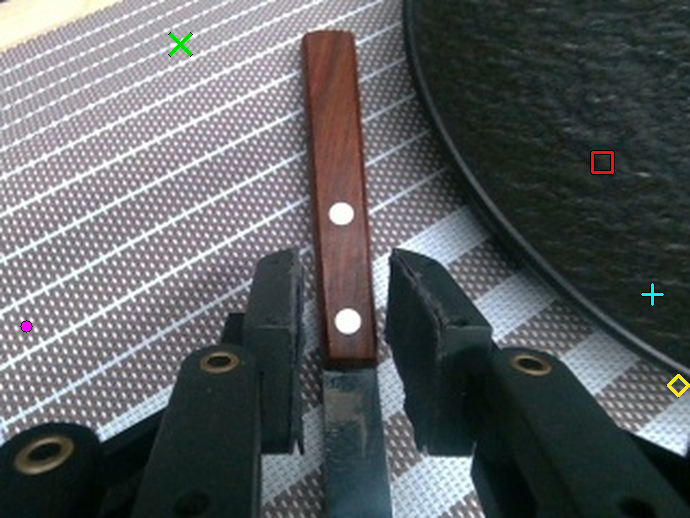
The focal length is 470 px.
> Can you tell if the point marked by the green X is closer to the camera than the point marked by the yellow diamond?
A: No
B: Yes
A
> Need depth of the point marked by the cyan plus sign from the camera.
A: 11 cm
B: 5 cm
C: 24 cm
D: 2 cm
A
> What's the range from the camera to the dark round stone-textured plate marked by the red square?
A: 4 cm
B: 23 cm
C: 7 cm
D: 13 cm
D
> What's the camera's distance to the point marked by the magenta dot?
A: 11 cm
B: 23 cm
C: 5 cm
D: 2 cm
A
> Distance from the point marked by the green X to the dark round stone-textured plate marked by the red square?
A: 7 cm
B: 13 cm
B
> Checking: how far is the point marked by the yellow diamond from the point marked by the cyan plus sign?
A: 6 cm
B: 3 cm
B
